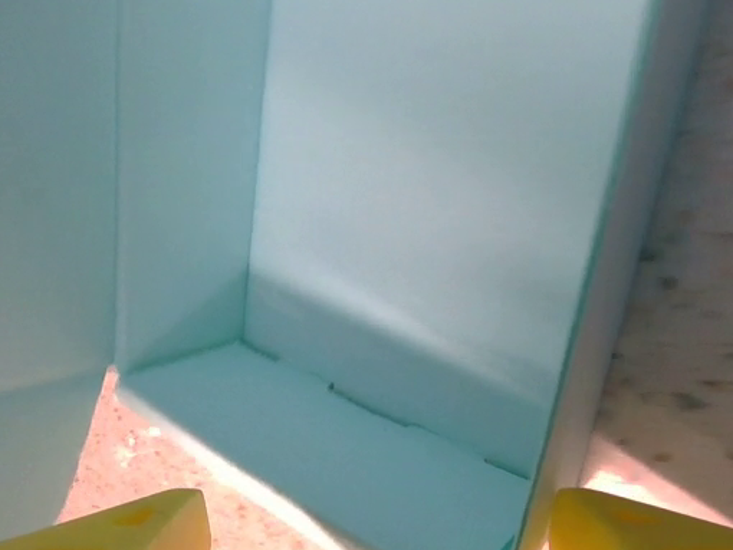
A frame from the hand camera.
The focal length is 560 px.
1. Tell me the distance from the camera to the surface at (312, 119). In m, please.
The camera is 0.135 m from the surface at (312, 119).
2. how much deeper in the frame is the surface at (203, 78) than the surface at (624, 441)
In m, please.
Something like 0.023 m.
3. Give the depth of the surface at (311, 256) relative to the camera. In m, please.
0.139 m or so.
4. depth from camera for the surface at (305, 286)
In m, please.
Approximately 0.141 m.
